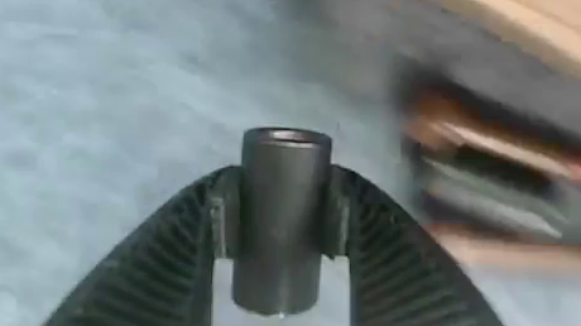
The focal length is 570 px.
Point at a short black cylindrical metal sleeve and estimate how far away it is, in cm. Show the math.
Pixel: (284, 161)
Opposite edges: (275, 313), (288, 129)
Apparent size = √((288 - 275)² + (313 - 129)²) = 184 px
Actual size ≈ 3.8 cm
Distance = focal length × actual size / apparent size = 570 × 3.8 / 184 = 11.8 cm
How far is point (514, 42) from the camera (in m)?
0.160
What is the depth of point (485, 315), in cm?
8.5
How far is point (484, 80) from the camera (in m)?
0.163
